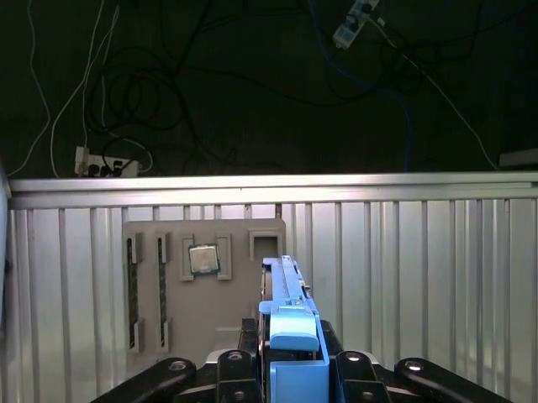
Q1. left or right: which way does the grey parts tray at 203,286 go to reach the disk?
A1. Right

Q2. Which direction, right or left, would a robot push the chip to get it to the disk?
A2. Right

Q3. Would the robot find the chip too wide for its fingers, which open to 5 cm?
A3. No

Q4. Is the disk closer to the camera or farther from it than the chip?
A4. Closer

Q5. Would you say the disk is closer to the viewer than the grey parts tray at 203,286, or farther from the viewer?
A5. Closer

